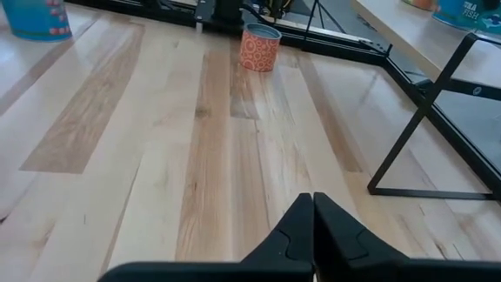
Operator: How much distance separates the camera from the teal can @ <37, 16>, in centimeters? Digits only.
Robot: 36.5
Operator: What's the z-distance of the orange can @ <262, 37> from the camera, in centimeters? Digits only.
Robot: 44.4
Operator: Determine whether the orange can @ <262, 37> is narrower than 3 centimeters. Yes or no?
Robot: no
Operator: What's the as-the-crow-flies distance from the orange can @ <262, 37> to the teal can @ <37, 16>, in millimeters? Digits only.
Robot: 297
